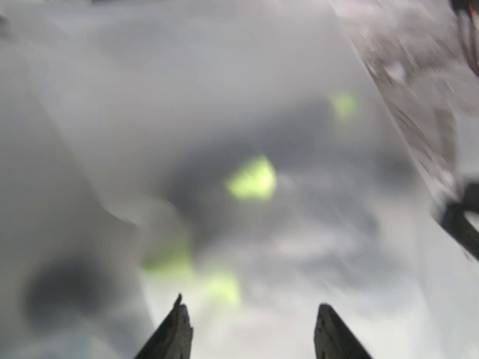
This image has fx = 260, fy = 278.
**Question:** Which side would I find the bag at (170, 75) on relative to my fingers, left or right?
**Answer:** The answer is left.

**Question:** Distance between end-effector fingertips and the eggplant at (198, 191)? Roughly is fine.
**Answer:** Distance is 4 inches.

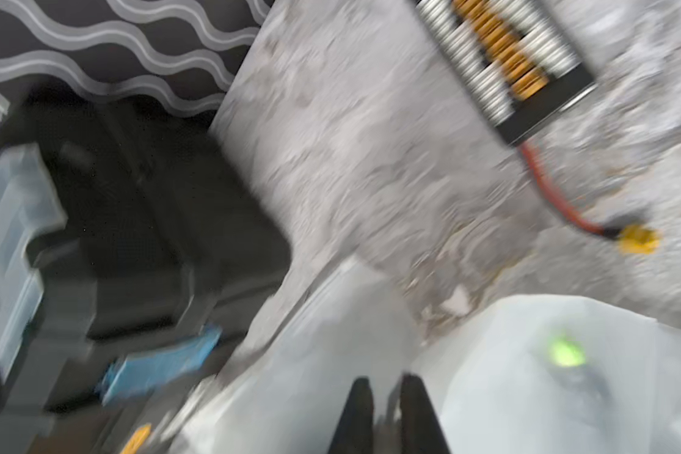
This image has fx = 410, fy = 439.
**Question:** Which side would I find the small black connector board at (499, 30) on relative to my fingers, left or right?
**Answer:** The answer is right.

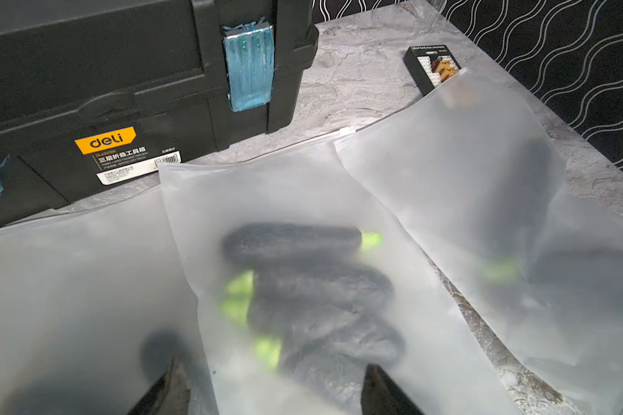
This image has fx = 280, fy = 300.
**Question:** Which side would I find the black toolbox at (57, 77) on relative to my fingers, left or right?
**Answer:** The answer is left.

